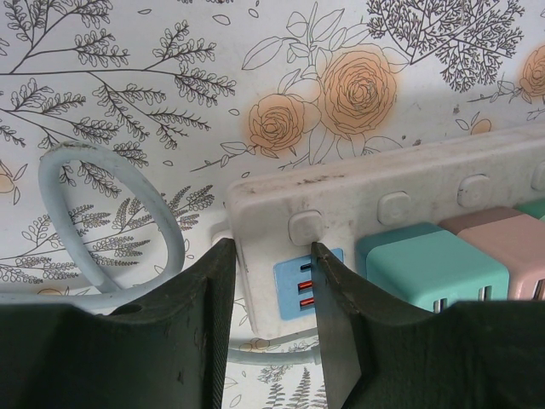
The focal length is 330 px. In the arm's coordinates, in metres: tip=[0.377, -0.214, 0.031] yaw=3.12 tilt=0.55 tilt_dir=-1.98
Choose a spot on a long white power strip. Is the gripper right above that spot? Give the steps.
Long white power strip: at (339, 202)
Where the gripper would land: (272, 247)
Error right in the image ≈ 0.028 m
Error up in the image ≈ 0.022 m
Image right, in the arm's axes = (cos(yaw), sin(yaw)) = (cos(3.12), sin(3.12)) = (-1.000, 0.022)
Image up, in the arm's axes = (-sin(yaw), cos(yaw)) = (-0.022, -1.000)
Move = error right · image right + error up · image up = 0.028 · (-1.000, 0.022) + 0.022 · (-0.022, -1.000) = (-0.028, -0.021) m
Target = tip + move = (0.377, -0.214) + (-0.028, -0.021) = (0.349, -0.235) m
Length of the move = √((-0.028)² + (-0.021)²) = 0.035 m
Lined up (within 0.02 m)? 0.035 ≥ 0.02, so no
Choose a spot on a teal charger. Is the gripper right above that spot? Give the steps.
Teal charger: at (419, 263)
Where the gripper would land: (272, 247)
Error right in the image ≈ 0.050 m
Error up in the image ≈ 0.004 m
Image right, in the arm's axes = (cos(yaw), sin(yaw)) = (cos(3.12), sin(3.12)) = (-1.000, 0.022)
Image up, in the arm's axes = (-sin(yaw), cos(yaw)) = (-0.022, -1.000)
Move = error right · image right + error up · image up = 0.050 · (-1.000, 0.022) + 0.004 · (-0.022, -1.000) = (-0.050, -0.003) m
Target = tip + move = (0.377, -0.214) + (-0.050, -0.003) = (0.327, -0.217) m
Length of the move = √((-0.050)² + (-0.003)²) = 0.050 m
Lined up (within 0.02 m)? 0.050 ≥ 0.02, so no
